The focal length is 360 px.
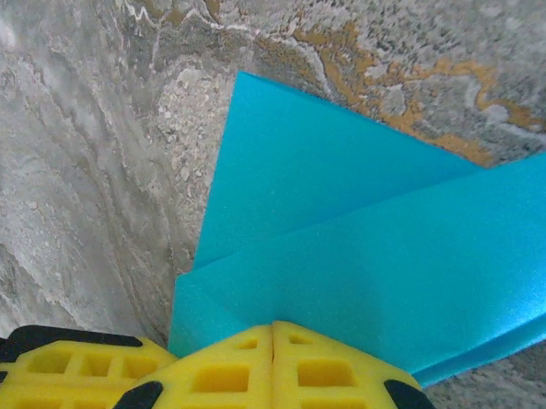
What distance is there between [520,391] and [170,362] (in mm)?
95

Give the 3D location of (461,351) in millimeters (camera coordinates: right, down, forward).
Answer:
(33, 26, 63)

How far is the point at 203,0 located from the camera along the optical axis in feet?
0.310

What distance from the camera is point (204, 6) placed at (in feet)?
0.309

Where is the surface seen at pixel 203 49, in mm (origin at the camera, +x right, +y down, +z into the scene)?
(-19, -42, 97)

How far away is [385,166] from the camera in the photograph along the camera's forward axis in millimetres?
69

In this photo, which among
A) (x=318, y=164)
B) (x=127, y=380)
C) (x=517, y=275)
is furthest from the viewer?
(x=127, y=380)

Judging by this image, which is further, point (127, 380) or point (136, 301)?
point (136, 301)

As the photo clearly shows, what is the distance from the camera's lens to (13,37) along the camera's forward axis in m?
0.175

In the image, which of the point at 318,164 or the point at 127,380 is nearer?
the point at 318,164

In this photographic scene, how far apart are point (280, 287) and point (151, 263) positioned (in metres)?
0.061

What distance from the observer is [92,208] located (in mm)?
150

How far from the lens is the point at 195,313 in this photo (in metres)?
0.113

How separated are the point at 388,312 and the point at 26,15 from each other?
19.6 centimetres

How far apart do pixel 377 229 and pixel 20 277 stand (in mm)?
242

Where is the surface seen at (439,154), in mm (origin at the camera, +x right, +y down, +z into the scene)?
(29, -9, 63)

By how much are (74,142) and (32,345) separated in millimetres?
83

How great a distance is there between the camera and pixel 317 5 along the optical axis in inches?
2.95

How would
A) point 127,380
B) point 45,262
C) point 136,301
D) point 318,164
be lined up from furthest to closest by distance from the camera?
point 45,262
point 136,301
point 127,380
point 318,164

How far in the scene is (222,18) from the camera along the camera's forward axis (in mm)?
91

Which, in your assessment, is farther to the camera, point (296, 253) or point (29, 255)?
point (29, 255)

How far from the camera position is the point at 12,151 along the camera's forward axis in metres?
0.201
